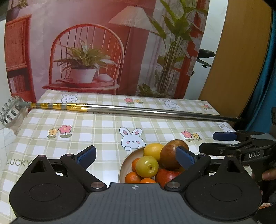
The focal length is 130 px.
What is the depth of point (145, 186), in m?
0.060
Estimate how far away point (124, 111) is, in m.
0.462
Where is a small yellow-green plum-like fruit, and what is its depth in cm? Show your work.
Position in the image: (146, 167)
Edge pixels: (134, 166), (158, 167)
Size in the image = √((158 − 134)² + (167 − 166)²) = 24 px
Physical size ≈ 4.8 cm
Depth = focal length × physical size ÷ size in the image = 130 × 4.8 ÷ 24 = 26.0 cm
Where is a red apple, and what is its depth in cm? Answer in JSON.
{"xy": [166, 175], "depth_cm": 23.0}
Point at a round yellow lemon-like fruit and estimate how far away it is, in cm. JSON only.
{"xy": [153, 151], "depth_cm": 29.1}
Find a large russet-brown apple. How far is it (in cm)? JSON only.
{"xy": [168, 155], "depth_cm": 23.8}
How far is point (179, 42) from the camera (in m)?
0.672
